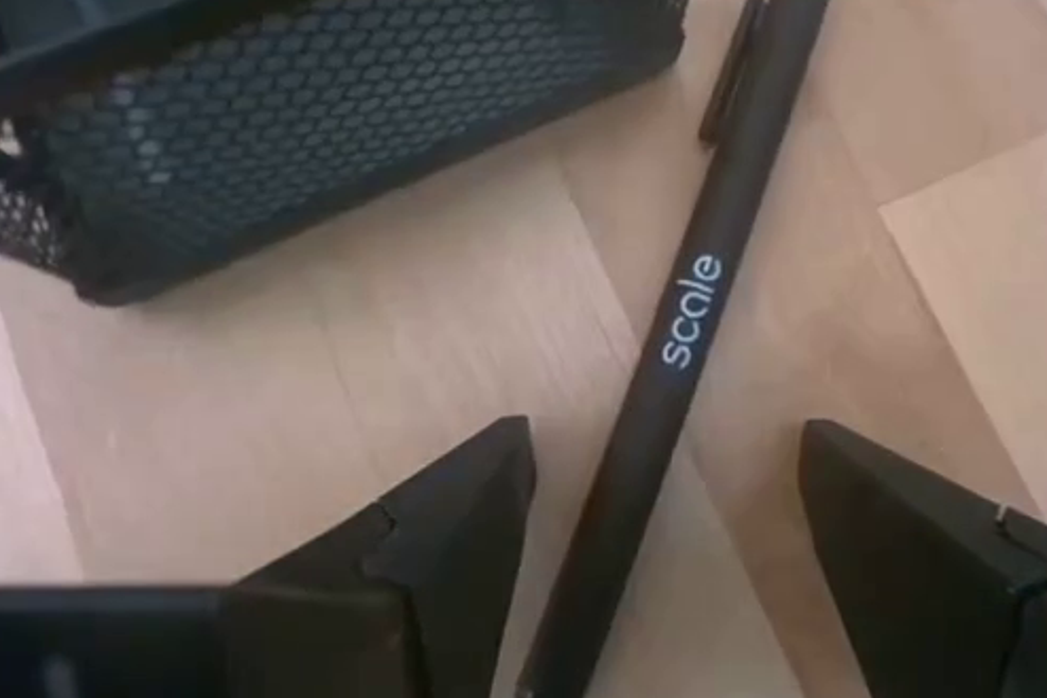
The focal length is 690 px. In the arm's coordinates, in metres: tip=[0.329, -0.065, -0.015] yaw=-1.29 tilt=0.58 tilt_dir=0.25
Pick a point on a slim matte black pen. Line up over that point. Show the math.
Slim matte black pen: pixel (672, 355)
Spot straight below the gripper: (668, 469)
Error right in the image ~ -0.001 m
Error up in the image ~ 0.016 m
Image right, in the arm's axes = (cos(yaw), sin(yaw)) = (cos(-1.29), sin(-1.29)) = (0.277, -0.961)
Image up, in the arm's axes = (-sin(yaw), cos(yaw)) = (0.961, 0.277)
Move = error right * image right + error up * image up = -0.001 * (0.277, -0.961) + 0.016 * (0.961, 0.277) = (0.015, 0.005) m
Target = tip + move = (0.329, -0.065) + (0.015, 0.005) = (0.344, -0.060) m
Length of the move = sqrt(0.015**2 + 0.005**2) = 0.016 m
Lined up to begin with (within 0.02 m)? 0.016 < 0.02, so yes
